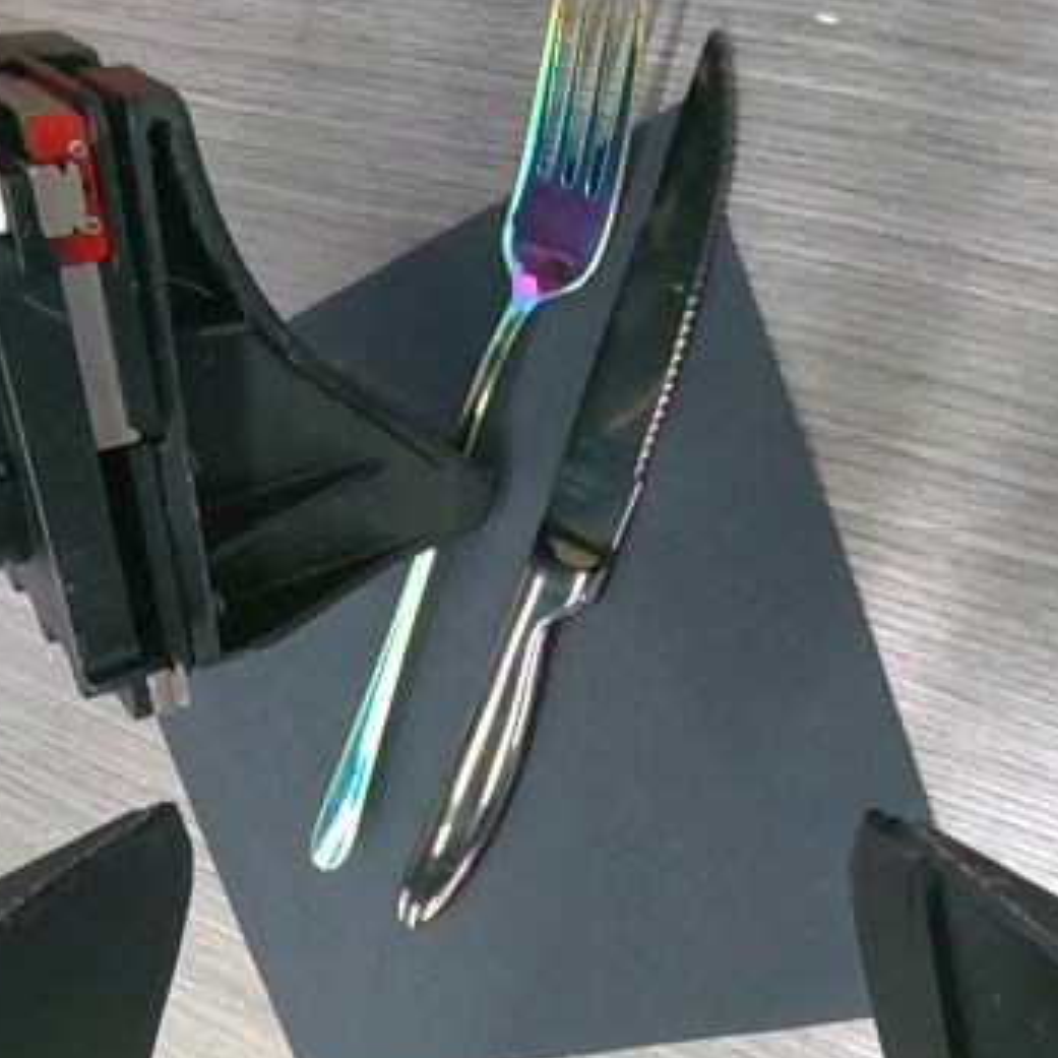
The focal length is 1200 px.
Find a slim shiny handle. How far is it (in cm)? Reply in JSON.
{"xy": [553, 593], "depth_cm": 27.8}
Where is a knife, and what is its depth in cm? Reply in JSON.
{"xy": [647, 333], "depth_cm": 25.4}
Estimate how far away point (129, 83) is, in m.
0.172
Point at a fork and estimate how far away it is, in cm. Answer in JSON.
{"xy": [559, 214], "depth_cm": 25.6}
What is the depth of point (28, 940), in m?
0.105
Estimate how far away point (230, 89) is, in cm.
28.3
